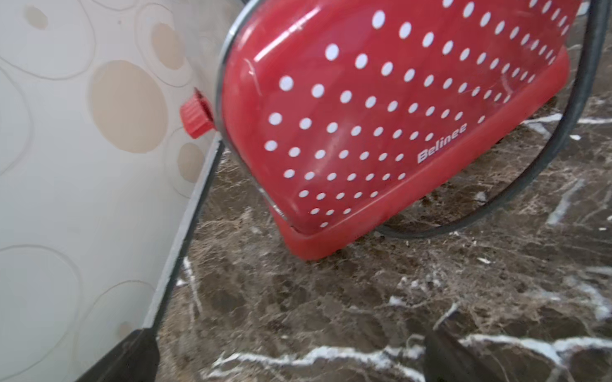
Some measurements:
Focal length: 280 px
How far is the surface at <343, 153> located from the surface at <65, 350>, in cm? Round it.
33 cm

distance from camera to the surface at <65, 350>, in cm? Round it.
27 cm

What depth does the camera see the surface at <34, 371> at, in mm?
244 mm

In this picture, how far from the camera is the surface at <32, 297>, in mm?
243 mm

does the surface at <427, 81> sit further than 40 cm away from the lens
nope

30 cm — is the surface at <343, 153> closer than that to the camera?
yep

